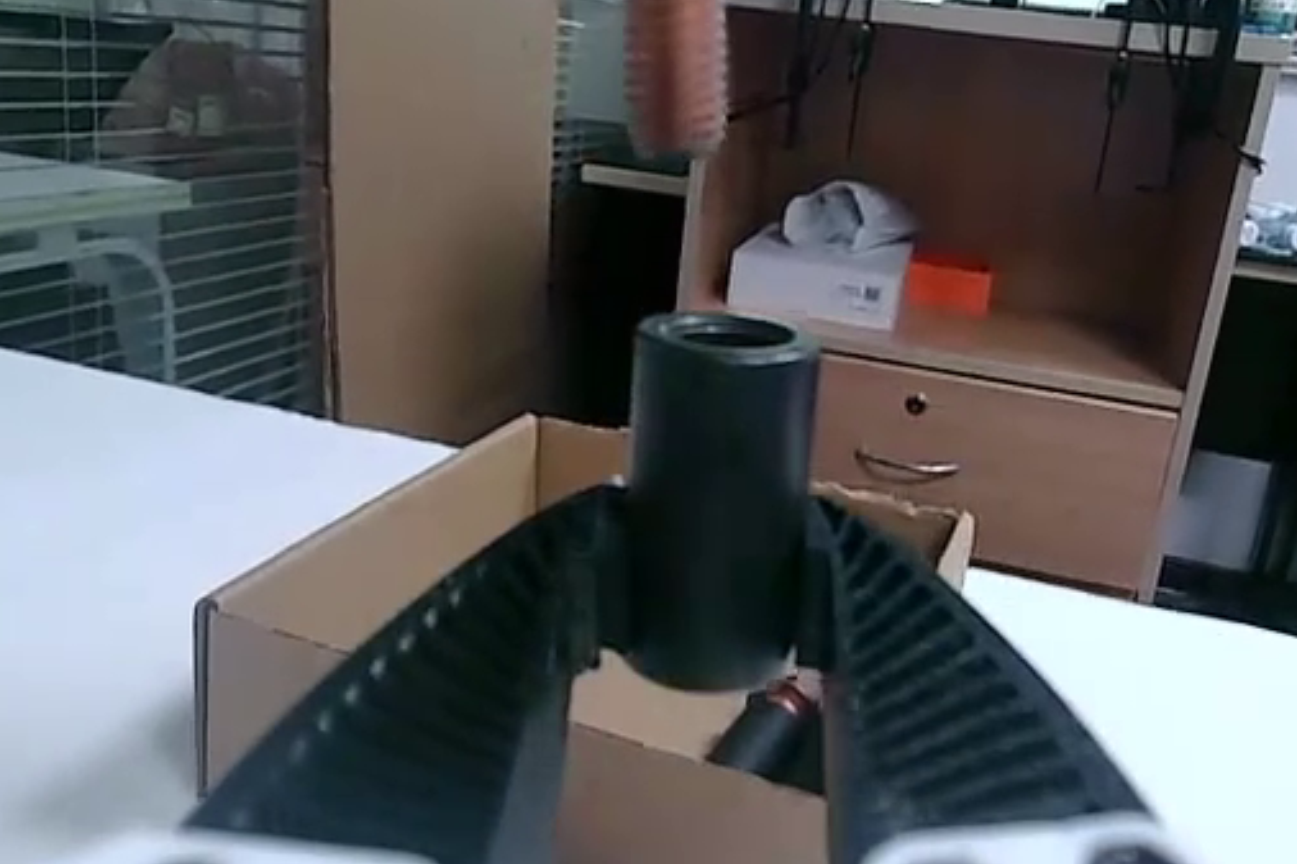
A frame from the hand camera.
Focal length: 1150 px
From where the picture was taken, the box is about 0.298 m away.
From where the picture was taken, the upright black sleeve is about 0.118 m away.
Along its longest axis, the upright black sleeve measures 0.041 m.
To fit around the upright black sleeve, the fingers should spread 0.020 m.
